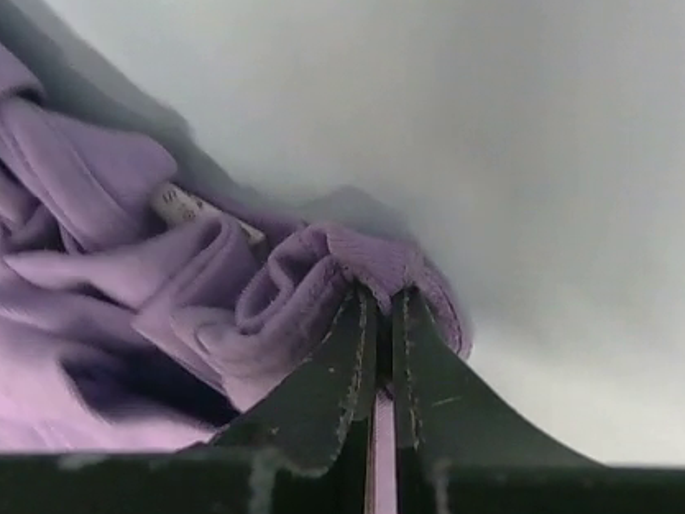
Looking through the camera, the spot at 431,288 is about 13.8 cm away.
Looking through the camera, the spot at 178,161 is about 15.1 cm away.
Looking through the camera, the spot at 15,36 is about 15.4 cm away.
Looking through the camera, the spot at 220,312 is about 14.7 cm away.
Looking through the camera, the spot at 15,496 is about 3.6 cm away.
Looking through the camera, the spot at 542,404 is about 14.3 cm away.
